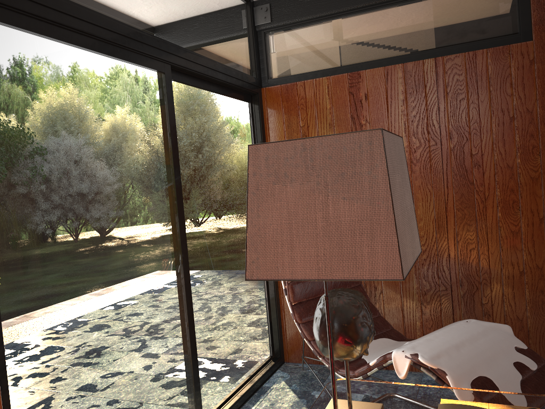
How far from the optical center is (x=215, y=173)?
9.16 feet

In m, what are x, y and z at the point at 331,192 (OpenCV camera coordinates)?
(0.11, -0.02, 0.89)

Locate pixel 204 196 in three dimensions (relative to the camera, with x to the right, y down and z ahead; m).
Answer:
(-0.38, -0.05, 2.66)

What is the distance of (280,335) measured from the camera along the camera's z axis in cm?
337

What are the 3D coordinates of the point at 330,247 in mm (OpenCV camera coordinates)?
(109, 82, 892)

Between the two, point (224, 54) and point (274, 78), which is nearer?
point (224, 54)

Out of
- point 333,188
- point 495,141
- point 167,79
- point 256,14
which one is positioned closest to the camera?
point 333,188

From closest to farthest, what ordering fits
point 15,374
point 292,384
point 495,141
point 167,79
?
1. point 15,374
2. point 167,79
3. point 495,141
4. point 292,384

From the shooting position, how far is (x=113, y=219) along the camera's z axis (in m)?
1.92

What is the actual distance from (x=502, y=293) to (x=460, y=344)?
0.99 m

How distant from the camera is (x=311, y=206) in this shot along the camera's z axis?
907 mm

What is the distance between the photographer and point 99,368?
1800 mm

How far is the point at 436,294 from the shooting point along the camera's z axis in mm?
2969

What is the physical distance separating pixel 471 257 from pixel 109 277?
2.11 meters

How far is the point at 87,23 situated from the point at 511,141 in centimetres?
232

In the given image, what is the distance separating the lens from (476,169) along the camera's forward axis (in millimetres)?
2827

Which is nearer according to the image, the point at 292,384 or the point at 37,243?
the point at 37,243

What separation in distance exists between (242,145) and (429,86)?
1234 mm

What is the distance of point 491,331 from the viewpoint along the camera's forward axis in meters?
2.15

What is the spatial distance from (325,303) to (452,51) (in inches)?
95.6

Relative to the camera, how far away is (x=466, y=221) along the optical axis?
2.87 m

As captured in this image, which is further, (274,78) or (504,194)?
(274,78)

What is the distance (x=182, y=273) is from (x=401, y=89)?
69.2 inches
